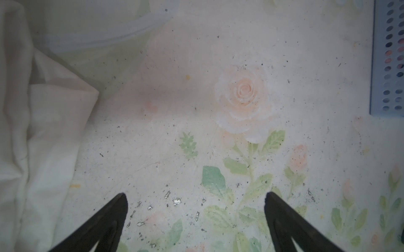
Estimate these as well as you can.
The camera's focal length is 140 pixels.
I'm trying to aim at the white garment at (33, 130) — tell me the sideways and up/down shift.
[A] 0.16 m right, 0.02 m up [B] 0.16 m left, 0.02 m up
=> B
Distance the end effector must still advance to draw level with the white garment at (33, 130)?
[A] 0.06 m [B] 0.18 m [C] 0.31 m [D] 0.10 m
=> A
